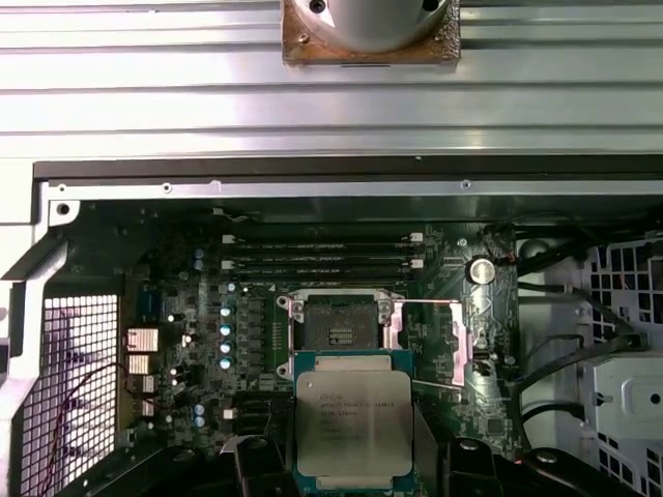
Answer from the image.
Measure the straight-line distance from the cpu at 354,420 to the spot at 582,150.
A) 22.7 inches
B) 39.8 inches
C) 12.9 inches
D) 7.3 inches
C

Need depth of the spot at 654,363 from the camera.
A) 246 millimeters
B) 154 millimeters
A

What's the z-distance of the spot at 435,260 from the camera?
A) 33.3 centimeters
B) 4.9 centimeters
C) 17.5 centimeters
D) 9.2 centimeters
A

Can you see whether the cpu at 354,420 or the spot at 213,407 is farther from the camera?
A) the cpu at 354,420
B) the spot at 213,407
B

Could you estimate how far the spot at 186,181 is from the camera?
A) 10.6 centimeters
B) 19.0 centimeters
B

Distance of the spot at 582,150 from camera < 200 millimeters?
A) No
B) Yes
A

